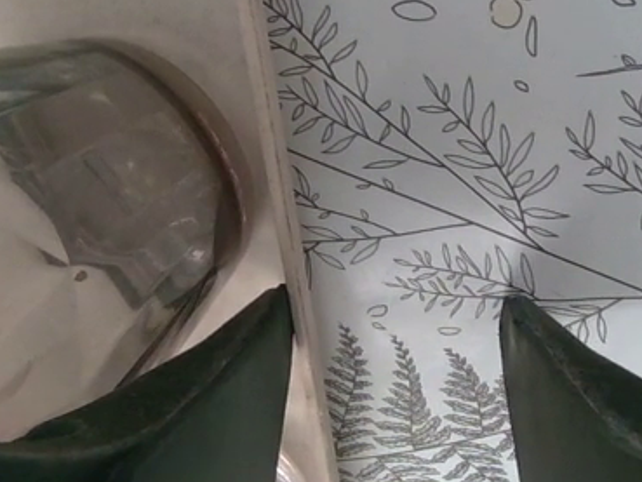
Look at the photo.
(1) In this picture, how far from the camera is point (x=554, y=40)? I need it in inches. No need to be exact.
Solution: 5 inches
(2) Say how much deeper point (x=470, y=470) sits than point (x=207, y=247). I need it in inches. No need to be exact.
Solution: 1 inch
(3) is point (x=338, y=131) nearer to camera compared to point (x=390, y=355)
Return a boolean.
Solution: true
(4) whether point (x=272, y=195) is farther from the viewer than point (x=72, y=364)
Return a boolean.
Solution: true
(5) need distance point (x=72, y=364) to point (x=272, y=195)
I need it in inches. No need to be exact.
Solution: 2 inches
